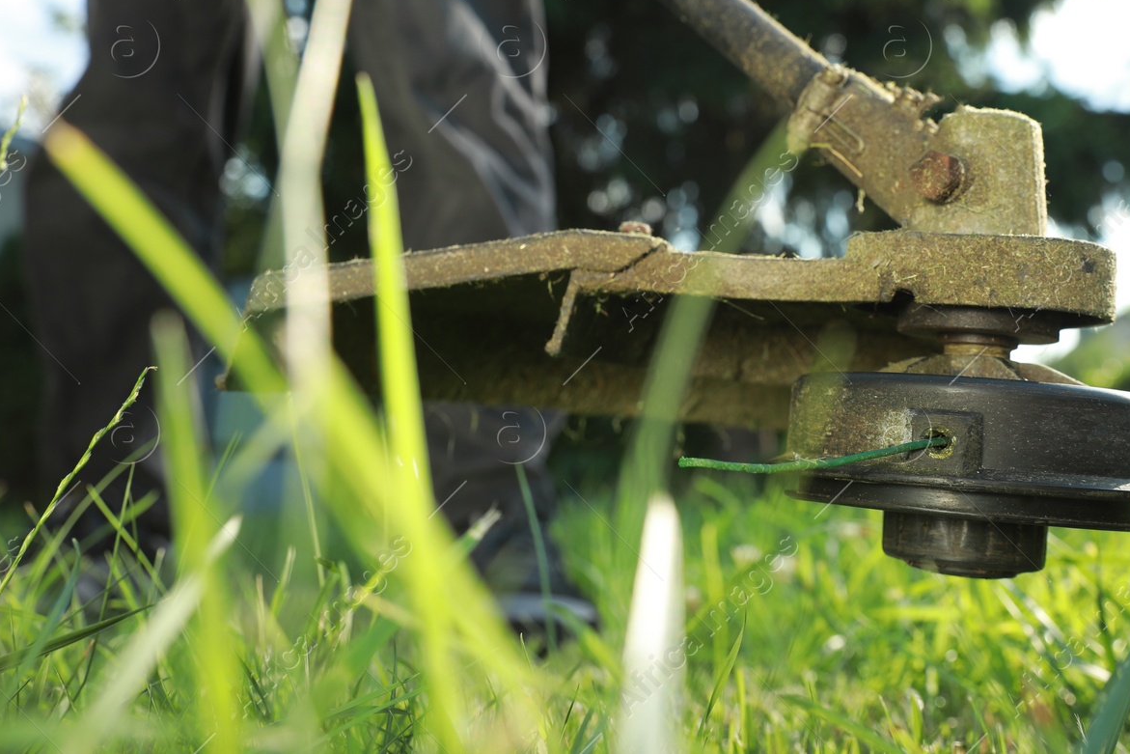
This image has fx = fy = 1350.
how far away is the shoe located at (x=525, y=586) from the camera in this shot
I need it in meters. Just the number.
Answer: 1.40
